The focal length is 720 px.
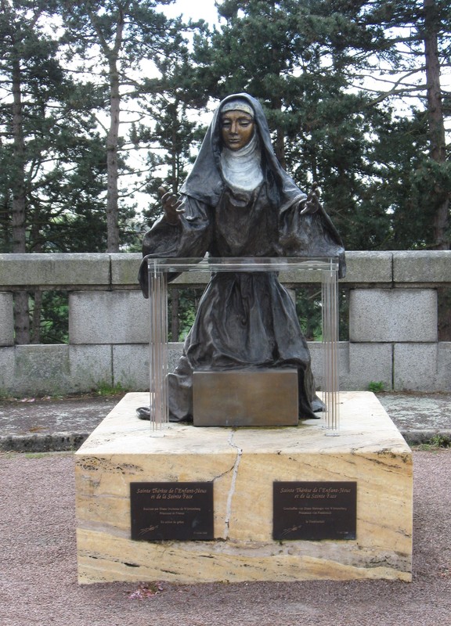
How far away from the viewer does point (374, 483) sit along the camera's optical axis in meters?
3.41

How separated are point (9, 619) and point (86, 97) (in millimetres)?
11527

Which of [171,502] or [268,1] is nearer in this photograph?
[171,502]

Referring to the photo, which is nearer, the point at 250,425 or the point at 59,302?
the point at 250,425

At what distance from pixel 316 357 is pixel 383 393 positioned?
0.75 metres

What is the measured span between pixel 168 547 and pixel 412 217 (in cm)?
1086

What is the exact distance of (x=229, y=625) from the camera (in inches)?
118

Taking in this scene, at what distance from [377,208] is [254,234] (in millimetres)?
9491

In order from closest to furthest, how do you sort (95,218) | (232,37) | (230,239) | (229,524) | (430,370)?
(229,524)
(230,239)
(430,370)
(232,37)
(95,218)

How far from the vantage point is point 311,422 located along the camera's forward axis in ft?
13.3

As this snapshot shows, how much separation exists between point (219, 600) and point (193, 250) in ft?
6.02

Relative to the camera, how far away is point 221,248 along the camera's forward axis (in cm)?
420

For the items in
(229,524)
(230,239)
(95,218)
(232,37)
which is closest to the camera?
(229,524)

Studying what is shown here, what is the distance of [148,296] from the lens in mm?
3938

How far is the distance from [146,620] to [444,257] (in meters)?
5.08

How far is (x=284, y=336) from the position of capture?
4.10 m

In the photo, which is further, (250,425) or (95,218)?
(95,218)

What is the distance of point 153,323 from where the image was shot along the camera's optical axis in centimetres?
374

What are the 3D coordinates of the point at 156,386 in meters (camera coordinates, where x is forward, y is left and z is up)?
(3.83, 0.37, -0.39)

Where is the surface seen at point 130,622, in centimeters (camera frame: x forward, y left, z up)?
(305, 40, -131)

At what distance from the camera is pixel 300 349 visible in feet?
13.4

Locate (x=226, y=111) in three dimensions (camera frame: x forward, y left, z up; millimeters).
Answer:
(4027, -7, 1121)

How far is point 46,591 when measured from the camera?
11.1 feet
